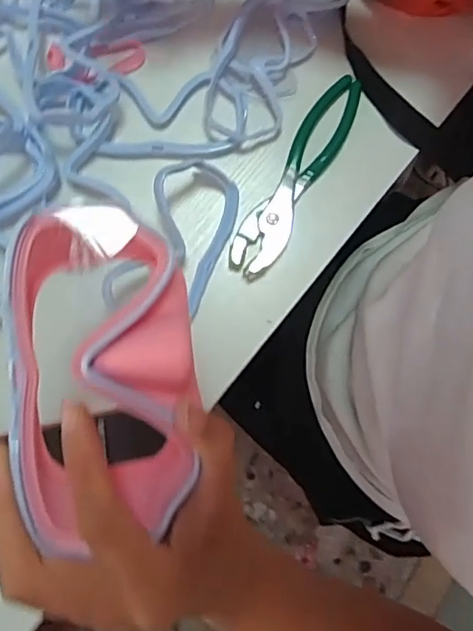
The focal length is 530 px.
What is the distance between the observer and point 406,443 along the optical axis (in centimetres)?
32.3

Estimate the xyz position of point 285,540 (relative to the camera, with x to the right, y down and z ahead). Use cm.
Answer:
(9.6, 42.3, 120.0)

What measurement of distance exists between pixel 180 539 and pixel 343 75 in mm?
392

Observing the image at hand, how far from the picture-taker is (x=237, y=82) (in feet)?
1.44

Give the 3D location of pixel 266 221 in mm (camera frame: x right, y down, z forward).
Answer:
(25, -83, 434)

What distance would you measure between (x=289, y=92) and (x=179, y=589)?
1.220 ft

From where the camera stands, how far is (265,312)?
23.87 inches

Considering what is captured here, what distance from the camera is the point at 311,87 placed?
44.5 centimetres

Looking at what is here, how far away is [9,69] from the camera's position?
42.8cm

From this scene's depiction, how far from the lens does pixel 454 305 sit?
29.3cm

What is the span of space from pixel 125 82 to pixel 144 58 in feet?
0.11

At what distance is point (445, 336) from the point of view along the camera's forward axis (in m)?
0.29

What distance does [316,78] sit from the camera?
1.470ft

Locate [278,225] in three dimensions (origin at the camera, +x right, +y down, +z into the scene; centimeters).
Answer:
(3.5, -8.0, 43.2)

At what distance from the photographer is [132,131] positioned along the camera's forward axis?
45.0cm
